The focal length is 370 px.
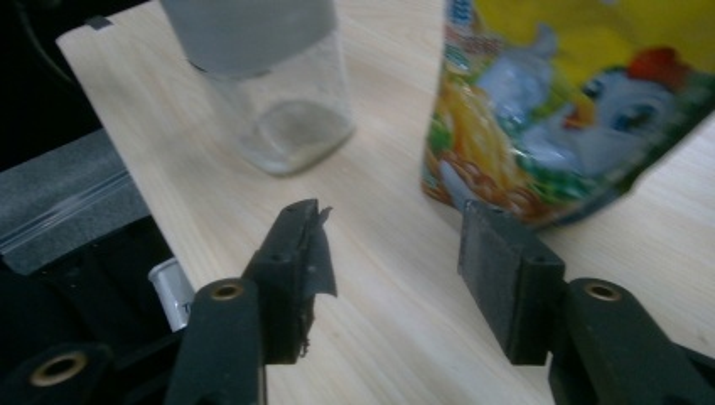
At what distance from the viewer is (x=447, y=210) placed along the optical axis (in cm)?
18.4

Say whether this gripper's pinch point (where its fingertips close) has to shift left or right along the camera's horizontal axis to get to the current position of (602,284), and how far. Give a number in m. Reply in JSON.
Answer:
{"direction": "right", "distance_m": 0.038}

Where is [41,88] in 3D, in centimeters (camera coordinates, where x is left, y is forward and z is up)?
(98.3, 113.4, 35.4)

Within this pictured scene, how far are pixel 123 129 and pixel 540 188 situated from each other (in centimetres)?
29.6

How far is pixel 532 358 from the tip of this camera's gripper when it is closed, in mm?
53

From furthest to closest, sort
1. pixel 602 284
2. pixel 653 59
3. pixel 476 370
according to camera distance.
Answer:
pixel 476 370, pixel 653 59, pixel 602 284

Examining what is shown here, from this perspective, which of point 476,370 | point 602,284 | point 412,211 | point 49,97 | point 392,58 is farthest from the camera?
point 49,97

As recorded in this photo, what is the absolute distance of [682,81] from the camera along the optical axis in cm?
9.1

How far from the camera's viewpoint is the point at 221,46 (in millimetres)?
162

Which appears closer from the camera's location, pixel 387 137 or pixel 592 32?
pixel 592 32

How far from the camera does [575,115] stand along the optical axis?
11.3 cm

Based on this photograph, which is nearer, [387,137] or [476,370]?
[476,370]

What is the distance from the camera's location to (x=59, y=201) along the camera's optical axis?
116.5 centimetres

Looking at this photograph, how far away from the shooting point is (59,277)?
373mm

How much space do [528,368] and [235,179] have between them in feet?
0.592

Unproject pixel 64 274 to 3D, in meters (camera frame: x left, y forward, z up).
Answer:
(0.301, 0.376, -0.074)

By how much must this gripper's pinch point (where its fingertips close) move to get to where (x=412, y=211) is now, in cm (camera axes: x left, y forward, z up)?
(-1.9, 7.4, 0.2)

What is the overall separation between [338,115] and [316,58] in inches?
1.53

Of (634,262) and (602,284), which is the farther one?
(634,262)

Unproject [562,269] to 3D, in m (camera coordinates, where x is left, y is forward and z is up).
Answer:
(-0.039, 0.070, -0.013)

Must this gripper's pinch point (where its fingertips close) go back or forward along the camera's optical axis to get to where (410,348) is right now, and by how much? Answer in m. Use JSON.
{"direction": "forward", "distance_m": 0.029}

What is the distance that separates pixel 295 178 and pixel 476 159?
10.9 centimetres

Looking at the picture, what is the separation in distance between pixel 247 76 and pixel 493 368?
16.2 centimetres

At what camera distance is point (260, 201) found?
0.208 metres

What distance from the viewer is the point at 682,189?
0.171 m

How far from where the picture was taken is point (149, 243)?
0.382 m

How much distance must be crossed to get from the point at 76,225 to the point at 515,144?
4.279 feet
